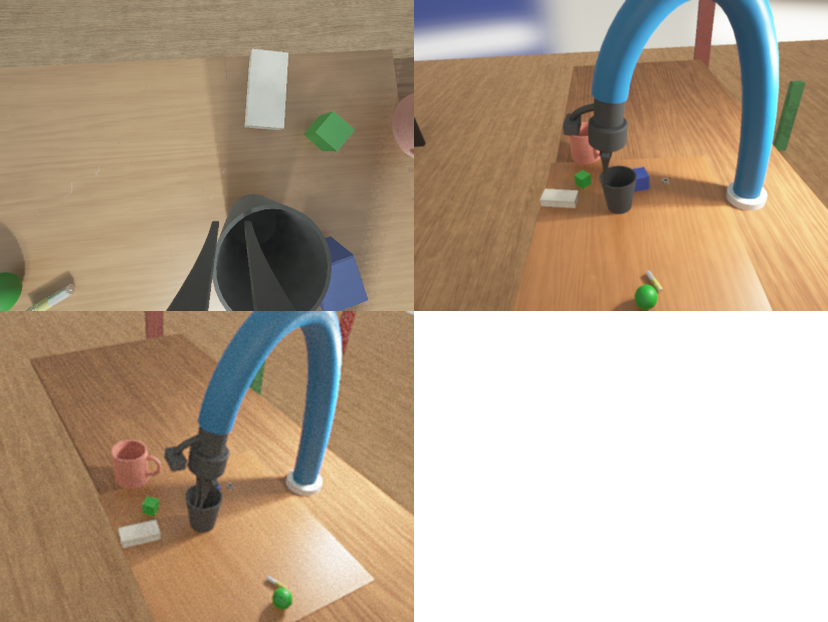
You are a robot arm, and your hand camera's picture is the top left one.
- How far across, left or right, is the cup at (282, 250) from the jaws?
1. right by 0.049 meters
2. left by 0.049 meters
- 1. right by 0.049 meters
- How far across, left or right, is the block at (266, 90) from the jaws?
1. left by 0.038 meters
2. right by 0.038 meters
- 2. right by 0.038 meters
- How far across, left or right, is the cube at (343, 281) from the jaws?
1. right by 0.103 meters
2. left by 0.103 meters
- 1. right by 0.103 meters
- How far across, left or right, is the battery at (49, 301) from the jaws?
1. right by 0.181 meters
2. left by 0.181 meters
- 2. left by 0.181 meters
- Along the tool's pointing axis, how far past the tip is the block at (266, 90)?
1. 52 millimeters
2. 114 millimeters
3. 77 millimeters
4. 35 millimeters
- 3. 77 millimeters
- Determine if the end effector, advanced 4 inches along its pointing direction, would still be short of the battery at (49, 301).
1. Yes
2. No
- 2. No
